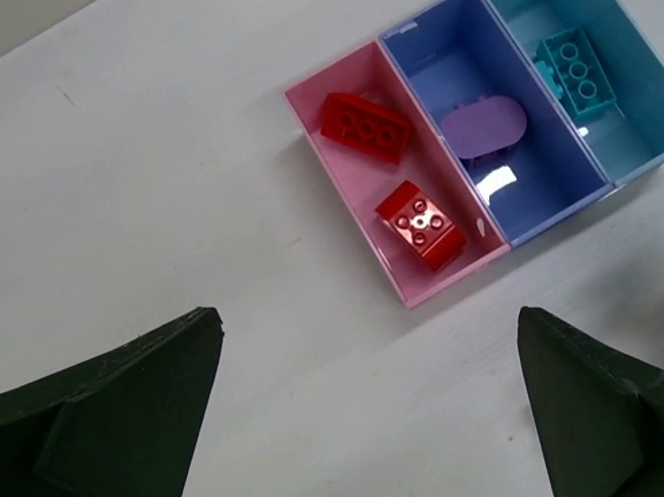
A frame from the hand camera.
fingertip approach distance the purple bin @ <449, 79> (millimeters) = 288
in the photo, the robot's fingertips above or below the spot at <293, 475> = above
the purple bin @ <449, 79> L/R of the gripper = right
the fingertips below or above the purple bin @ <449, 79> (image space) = below
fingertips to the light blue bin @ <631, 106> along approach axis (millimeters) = 251
